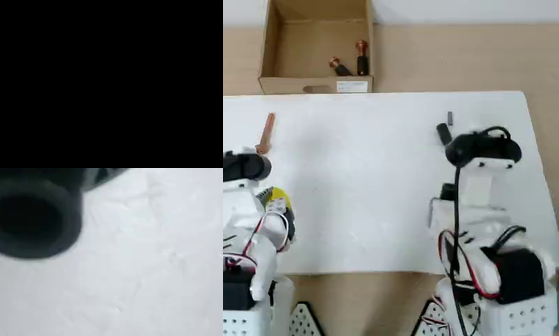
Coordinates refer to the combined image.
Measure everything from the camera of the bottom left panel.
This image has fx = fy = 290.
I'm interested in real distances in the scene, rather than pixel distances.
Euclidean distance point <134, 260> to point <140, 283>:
0.7 inches.
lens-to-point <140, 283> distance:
9.6 inches.
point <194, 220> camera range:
9.2 inches.
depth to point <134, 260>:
9.7 inches.
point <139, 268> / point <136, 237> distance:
1.0 inches.
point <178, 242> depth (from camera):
9.3 inches.
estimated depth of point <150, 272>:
9.6 inches.
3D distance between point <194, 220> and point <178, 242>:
0.8 inches.
